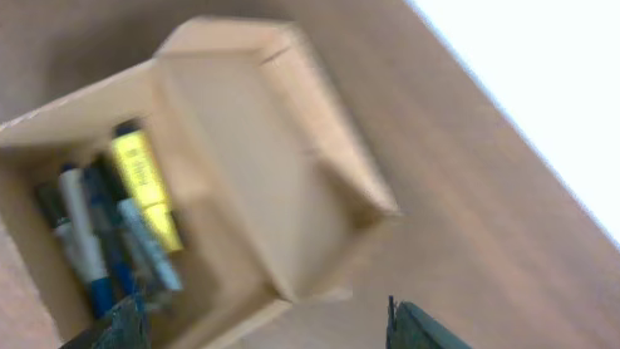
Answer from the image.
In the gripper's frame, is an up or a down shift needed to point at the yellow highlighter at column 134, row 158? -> down
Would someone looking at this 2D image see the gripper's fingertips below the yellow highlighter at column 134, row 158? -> yes
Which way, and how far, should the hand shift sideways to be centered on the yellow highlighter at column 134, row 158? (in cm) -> 11.9 centimetres to the left
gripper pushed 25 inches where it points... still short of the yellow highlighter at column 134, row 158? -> no
